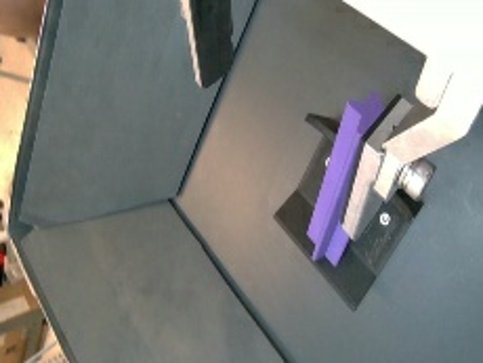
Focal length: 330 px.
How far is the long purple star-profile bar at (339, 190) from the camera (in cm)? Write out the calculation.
Physical size: about 14.9 cm
Edge pixels: (322, 257), (363, 101)
Apparent size = sqrt((363 - 322)^2 + (257 - 101)^2) = 161 px
Distance from the camera = focal length * physical size / apparent size = 330 * 14.9 / 161 = 30.5 cm
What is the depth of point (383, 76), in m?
0.35
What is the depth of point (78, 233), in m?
0.50
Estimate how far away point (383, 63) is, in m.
0.35
